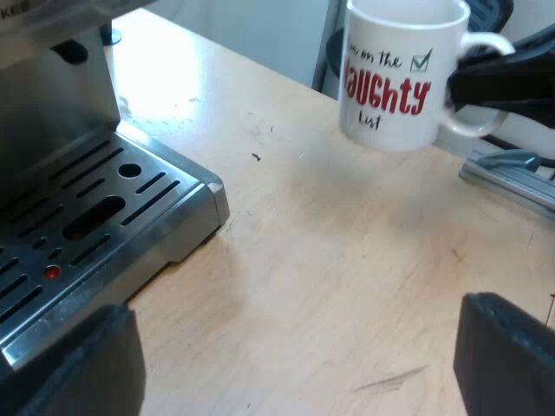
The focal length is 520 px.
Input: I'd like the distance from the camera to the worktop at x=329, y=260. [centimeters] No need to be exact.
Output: 48 cm.
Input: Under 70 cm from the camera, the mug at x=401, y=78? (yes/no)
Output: Yes.
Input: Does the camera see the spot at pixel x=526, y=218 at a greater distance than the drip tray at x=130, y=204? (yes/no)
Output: Yes.
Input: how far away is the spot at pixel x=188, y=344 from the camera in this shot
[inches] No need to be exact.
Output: 16 in.
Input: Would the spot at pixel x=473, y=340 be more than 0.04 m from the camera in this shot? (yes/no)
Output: Yes.
